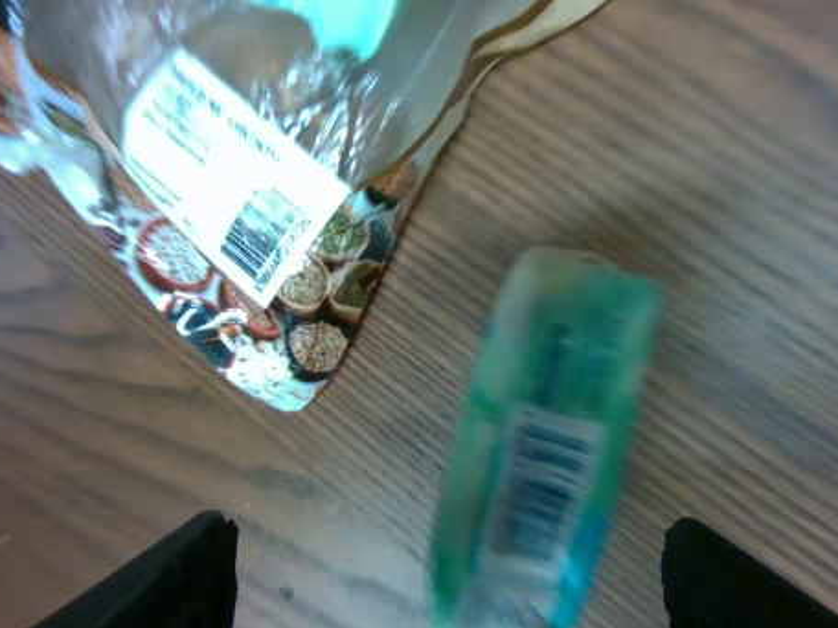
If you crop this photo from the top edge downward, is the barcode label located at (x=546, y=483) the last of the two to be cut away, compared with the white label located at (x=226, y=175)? Yes
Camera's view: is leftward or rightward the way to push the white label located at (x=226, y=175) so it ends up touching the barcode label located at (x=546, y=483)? Rightward
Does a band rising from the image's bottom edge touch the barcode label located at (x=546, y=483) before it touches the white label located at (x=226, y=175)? Yes
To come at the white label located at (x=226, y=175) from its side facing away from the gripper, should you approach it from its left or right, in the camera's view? Left
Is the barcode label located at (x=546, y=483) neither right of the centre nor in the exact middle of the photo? No
